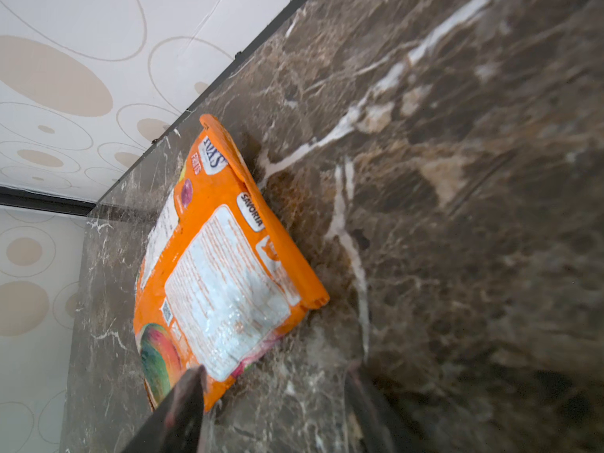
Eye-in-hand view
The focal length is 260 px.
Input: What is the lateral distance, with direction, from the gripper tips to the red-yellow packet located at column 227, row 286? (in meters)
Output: left by 0.019 m
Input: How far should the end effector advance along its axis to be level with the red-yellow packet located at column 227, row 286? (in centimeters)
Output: approx. 3.2 cm
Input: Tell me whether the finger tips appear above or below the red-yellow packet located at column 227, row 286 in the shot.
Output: below
